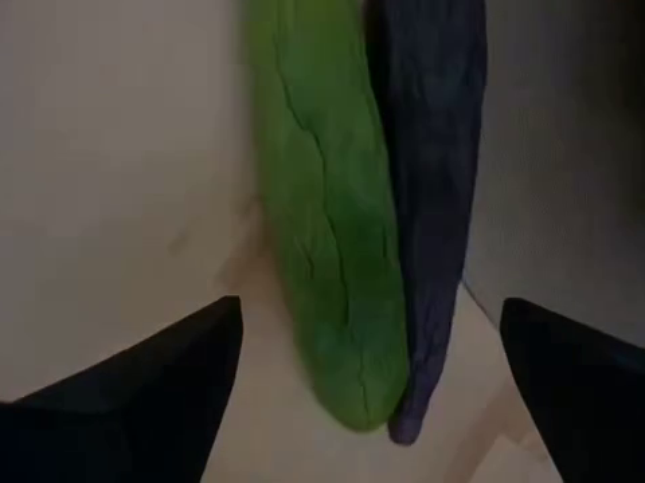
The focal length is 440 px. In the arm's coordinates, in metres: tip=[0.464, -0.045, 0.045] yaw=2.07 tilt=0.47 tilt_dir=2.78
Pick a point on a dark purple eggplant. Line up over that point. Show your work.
Dark purple eggplant: at (426, 52)
Spot straight below the gripper: (344, 305)
Offset right in the image ≈ 0.020 m
Offset up in the image ≈ 0.072 m
Image right, in the arm's axes = (cos(yaw), sin(yaw)) = (cos(2.07), sin(2.07)) = (-0.479, 0.878)
Image up, in the arm's axes = (-sin(yaw), cos(yaw)) = (-0.878, -0.479)
Move = offset right × image right + offset up × image up = 0.020 × (-0.479, 0.878) + 0.072 × (-0.878, -0.479) = (-0.073, -0.017) m
Target = tip + move = (0.464, -0.045) + (-0.073, -0.017) = (0.391, -0.062) m
Length of the move = √((-0.073)² + (-0.017)²) = 0.075 m
Lined up to begin with (within 0.02 m)? 0.075 ≥ 0.02, so no
